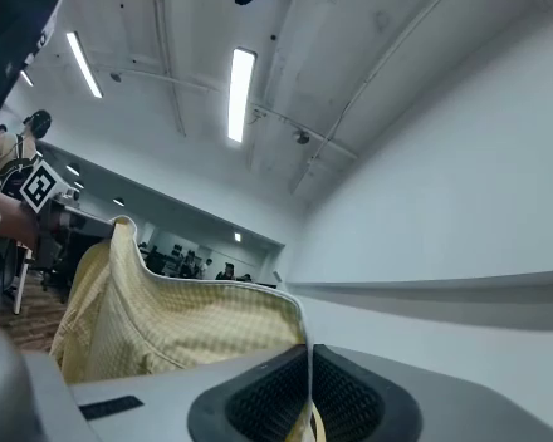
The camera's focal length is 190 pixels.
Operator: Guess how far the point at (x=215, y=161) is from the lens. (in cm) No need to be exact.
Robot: 379 cm
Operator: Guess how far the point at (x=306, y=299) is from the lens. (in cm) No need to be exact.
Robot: 234 cm
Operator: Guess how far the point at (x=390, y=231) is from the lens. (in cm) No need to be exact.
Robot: 104 cm
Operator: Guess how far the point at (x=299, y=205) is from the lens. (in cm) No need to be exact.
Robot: 389 cm
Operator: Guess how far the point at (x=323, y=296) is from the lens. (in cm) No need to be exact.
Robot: 187 cm
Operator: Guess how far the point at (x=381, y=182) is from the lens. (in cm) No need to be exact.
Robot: 140 cm
